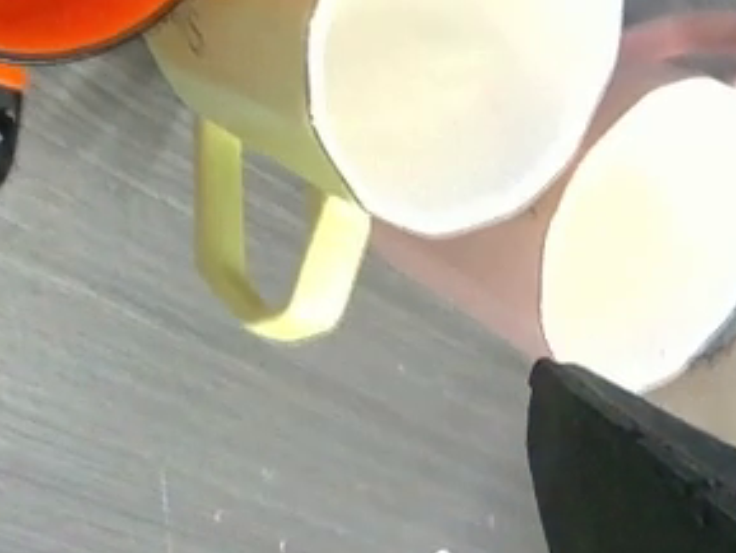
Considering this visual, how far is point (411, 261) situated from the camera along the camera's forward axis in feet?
1.055

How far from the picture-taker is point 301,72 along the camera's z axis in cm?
20.9

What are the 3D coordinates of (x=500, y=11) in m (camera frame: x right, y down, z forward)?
(0.027, -0.056, 0.236)

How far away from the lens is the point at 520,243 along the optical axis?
10.61 inches

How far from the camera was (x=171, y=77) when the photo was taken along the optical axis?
0.274 metres

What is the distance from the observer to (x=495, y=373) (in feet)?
1.449

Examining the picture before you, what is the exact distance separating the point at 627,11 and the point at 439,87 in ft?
0.677

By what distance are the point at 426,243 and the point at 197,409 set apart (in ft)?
0.351

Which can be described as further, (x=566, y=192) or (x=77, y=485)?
(x=77, y=485)

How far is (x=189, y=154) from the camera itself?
12.87 inches

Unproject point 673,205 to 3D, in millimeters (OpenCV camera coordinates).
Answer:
(79, -19, 301)

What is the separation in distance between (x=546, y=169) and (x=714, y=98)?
0.178 ft

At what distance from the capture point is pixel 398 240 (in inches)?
12.64

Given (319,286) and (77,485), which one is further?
(77,485)

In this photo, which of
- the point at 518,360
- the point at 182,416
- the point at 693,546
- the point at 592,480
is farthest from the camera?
the point at 518,360

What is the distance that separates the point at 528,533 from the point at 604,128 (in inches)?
10.59

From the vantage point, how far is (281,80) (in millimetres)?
217

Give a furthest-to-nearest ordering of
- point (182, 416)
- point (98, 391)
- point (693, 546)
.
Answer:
point (182, 416) > point (98, 391) > point (693, 546)

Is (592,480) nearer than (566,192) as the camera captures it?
Yes

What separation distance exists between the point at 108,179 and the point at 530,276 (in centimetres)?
12.6

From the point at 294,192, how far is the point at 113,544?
131 mm

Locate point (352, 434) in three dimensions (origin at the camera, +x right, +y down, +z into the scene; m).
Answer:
(-0.007, 0.057, 0.407)

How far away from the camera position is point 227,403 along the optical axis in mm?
369
